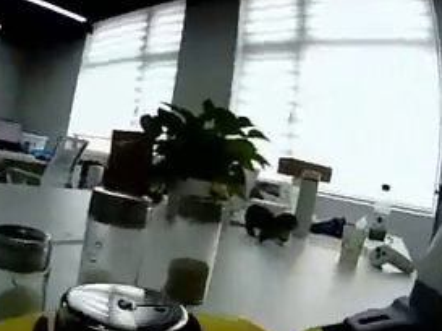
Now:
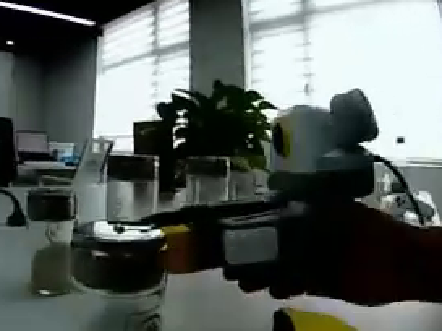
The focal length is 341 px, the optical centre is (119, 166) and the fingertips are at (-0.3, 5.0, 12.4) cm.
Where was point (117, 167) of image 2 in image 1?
[103, 211]
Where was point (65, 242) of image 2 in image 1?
[35, 291]
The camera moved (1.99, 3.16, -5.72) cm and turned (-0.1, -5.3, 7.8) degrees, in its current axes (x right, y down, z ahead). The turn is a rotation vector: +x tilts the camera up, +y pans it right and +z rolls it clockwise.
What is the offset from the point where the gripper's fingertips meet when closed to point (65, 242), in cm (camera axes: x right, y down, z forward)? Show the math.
Same point in image 1: (35, 291)
Lens distortion: too large to triangulate
Estimated depth ≈ 28.4 cm
Right of the camera ≈ -4.6 cm
Down from the camera ≈ 6.5 cm
Offset = (right, down, depth) - fingertips = (-4.6, 6.5, 28.4) - (-0.3, 5.0, 12.4) = (-4.3, 1.5, 16.0) cm
Would closing now pinch that exact spot? no
